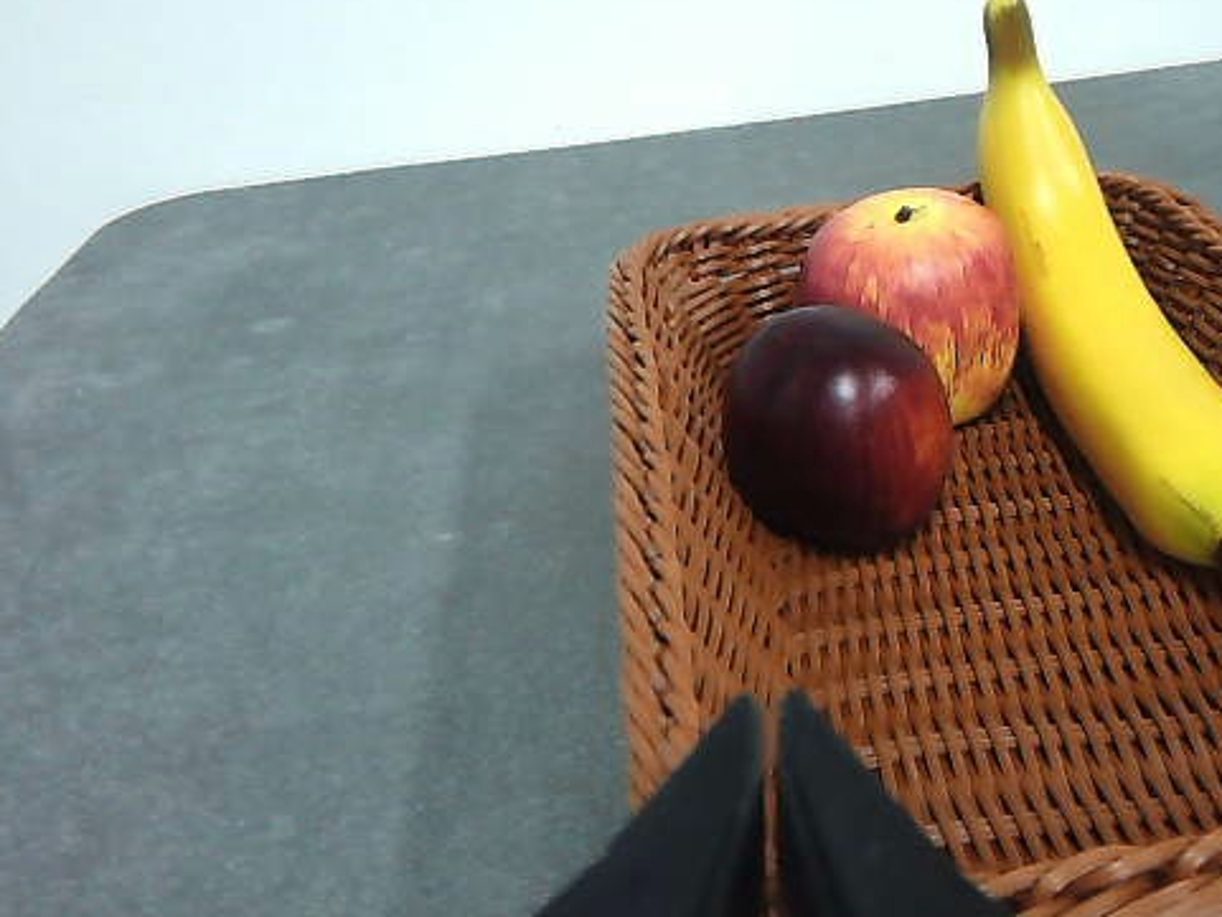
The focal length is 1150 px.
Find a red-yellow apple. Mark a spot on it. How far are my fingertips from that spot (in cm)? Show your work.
Where the fingertips would meet: pixel (780, 728), depth: about 12.3 cm
Red-yellow apple: pixel (918, 285), depth: about 33.7 cm
Forward = object depth - fingertip depth = 33.7 - 12.3 = 21.4 cm
Right of the fingertips: about 4.2 cm
Down from the fingertips: about -7.8 cm
Total distance = sqrt(forward^2 + right^2 + down^2) = sqrt(21.4^2 + 4.2^2 + (-7.8)^2) = 23.2 cm
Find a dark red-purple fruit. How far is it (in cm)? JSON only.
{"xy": [834, 422], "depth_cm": 29.6}
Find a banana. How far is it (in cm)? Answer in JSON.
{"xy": [1108, 339], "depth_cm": 33.2}
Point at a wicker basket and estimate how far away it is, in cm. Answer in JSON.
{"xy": [702, 603], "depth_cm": 24.6}
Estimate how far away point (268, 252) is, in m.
0.586
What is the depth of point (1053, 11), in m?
0.704
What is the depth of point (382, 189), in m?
0.659
